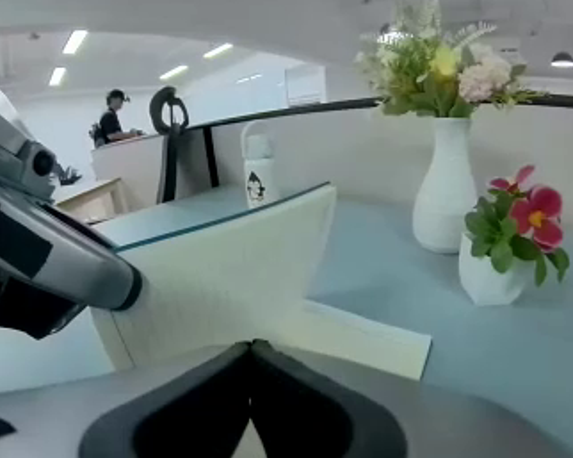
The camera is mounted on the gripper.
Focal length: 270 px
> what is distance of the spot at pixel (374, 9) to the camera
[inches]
144.4 inches.
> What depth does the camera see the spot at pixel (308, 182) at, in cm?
80.1 centimeters.
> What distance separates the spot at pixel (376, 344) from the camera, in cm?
23.5 centimeters.
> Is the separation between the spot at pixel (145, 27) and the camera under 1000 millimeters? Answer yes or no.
No.
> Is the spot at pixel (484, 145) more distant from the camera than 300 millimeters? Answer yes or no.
Yes.
